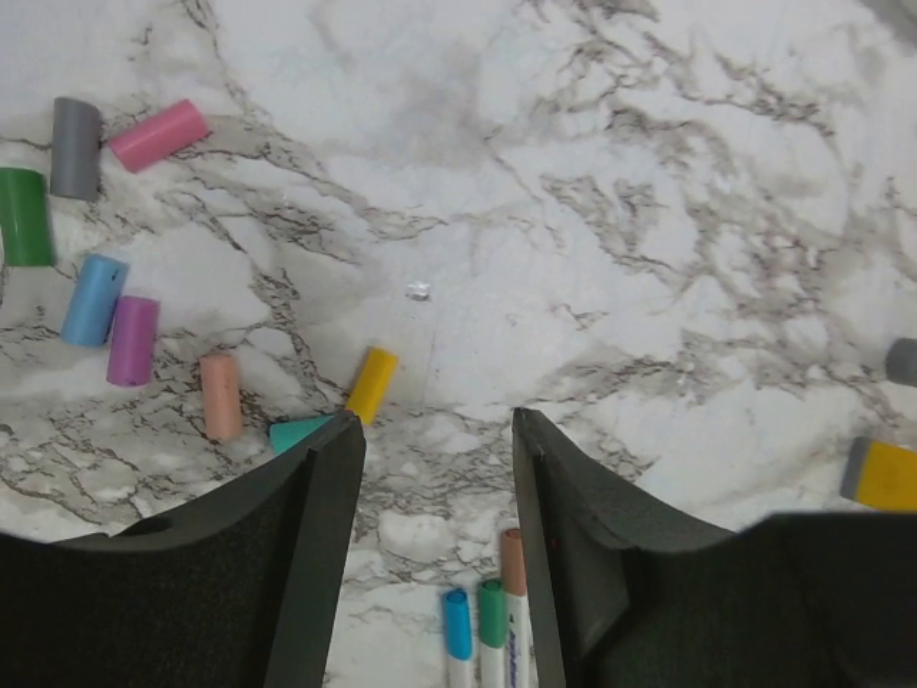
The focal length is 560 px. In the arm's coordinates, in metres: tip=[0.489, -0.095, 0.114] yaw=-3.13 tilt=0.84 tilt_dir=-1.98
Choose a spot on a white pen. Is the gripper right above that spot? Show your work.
White pen: pixel (513, 565)
Where the gripper would land: (354, 372)
Gap right in the picture ≈ 0.074 m
Gap up in the picture ≈ -0.101 m
Picture right, in the arm's axes = (cos(yaw), sin(yaw)) = (cos(-3.13), sin(-3.13)) = (-1.000, -0.012)
Picture up, in the arm's axes = (-sin(yaw), cos(yaw)) = (0.012, -1.000)
Move = gap right × picture right + gap up × picture up = 0.074 × (-1.000, -0.012) + (-0.101) × (0.012, -1.000) = (-0.075, 0.100) m
Goal = tip + move = (0.489, -0.095) + (-0.075, 0.100) = (0.414, 0.005) m
Length of the move = √((-0.075)² + 0.100²) = 0.125 m
Lined up (within 0.02 m)? 0.125 ≥ 0.02, so no
